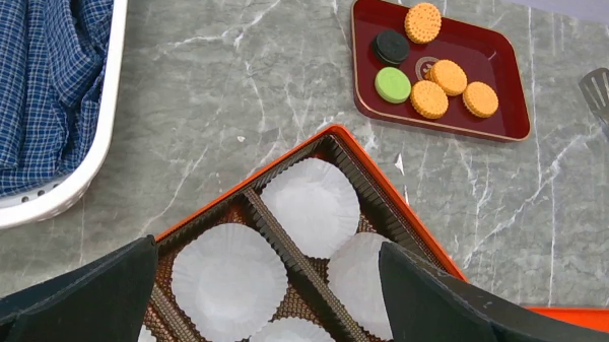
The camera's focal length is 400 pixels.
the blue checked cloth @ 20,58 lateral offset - 0.207 metres to the left
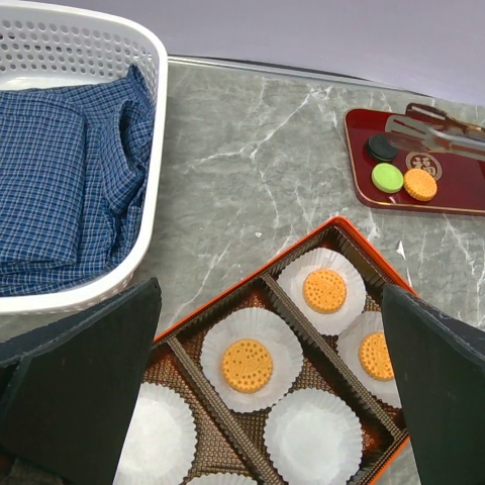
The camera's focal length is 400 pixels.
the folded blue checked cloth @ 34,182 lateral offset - 0.236 metres to the left
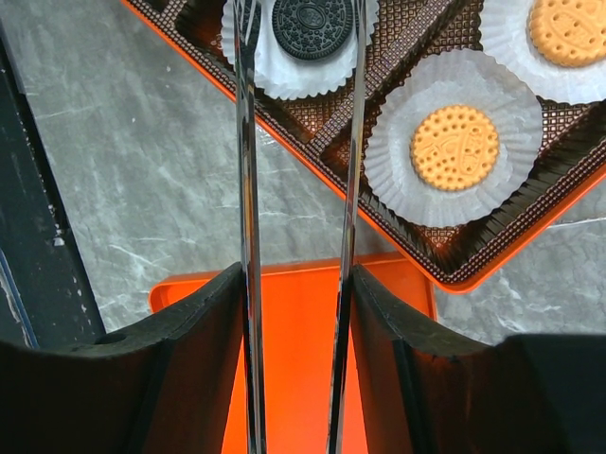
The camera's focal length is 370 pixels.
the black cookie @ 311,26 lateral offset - 0.005 metres to the right
